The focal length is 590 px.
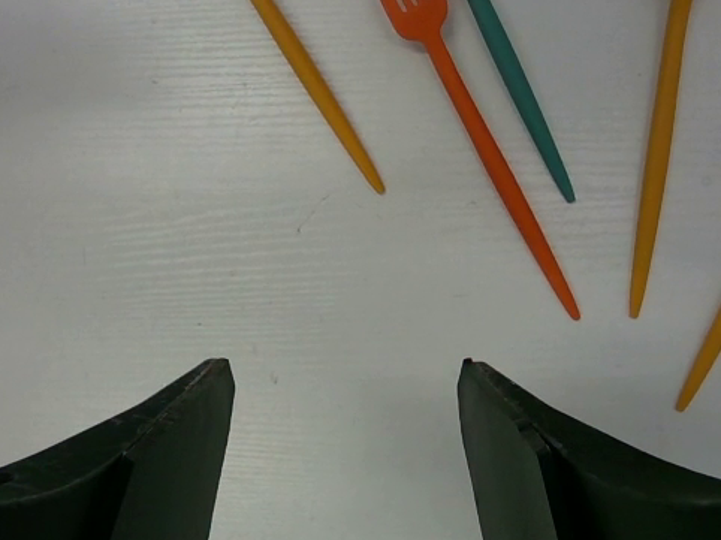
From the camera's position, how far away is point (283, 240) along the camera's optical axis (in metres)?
0.26

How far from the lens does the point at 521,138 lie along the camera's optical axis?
9.69 inches

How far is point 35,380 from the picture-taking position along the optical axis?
27.6cm

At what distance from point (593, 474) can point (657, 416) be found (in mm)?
206

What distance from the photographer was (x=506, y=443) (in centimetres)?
10.4

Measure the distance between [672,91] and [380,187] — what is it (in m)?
0.12

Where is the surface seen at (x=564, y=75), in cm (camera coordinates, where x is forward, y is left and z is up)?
(24.2, -8.2, 7.8)

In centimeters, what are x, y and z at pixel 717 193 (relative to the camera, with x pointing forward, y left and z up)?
(24.2, -14.4, 3.1)

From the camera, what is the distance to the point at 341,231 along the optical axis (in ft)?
0.84

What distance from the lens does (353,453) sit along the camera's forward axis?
0.27 metres

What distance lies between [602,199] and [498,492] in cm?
17.0

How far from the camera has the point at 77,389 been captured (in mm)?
274

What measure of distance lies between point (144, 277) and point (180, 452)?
178 millimetres

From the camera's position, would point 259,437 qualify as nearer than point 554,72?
No

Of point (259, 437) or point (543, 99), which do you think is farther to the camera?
point (259, 437)

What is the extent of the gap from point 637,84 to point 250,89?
0.521 feet

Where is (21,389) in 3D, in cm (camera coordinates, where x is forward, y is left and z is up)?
(27.7, 16.4, -5.8)

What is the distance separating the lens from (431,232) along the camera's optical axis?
0.25 meters

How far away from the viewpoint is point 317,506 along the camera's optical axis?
26.9 centimetres

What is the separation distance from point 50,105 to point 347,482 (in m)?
0.22
